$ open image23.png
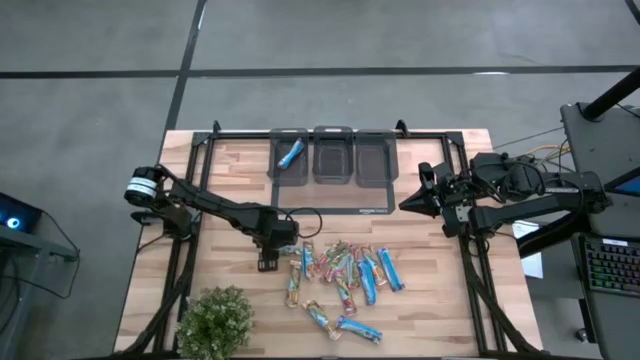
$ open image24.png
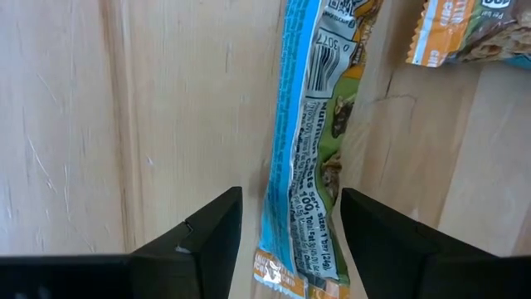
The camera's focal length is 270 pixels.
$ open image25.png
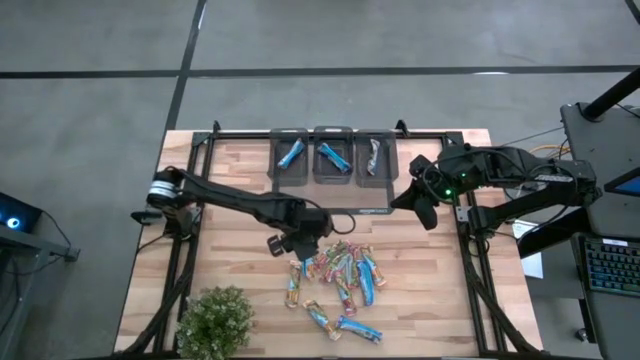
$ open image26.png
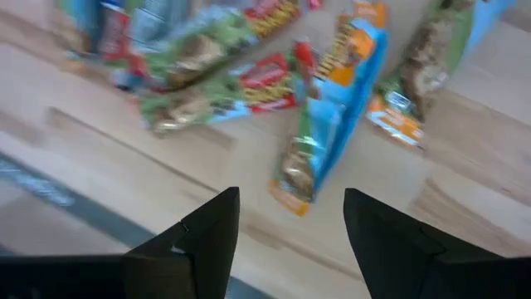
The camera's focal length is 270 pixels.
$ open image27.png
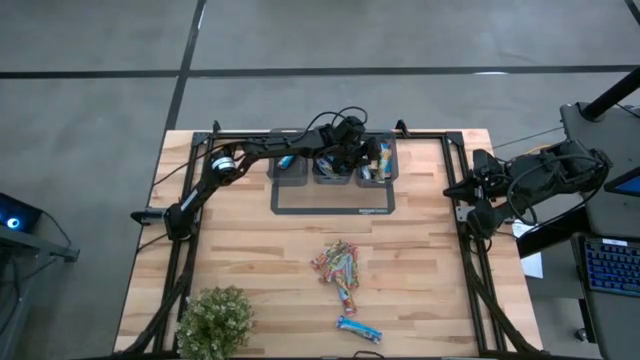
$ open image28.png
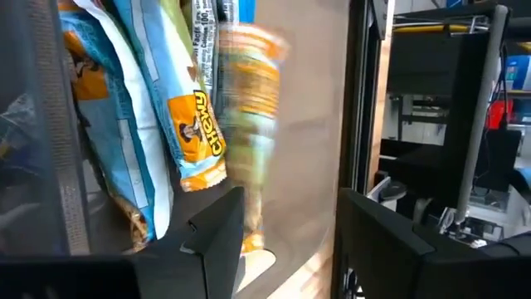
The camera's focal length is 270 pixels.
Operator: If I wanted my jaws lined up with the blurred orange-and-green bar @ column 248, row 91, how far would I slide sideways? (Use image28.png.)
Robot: 2.1 cm to the left
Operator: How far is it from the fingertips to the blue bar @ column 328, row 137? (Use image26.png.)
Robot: ~6.7 cm
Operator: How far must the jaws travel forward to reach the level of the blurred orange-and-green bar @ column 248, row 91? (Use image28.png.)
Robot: ~5.5 cm
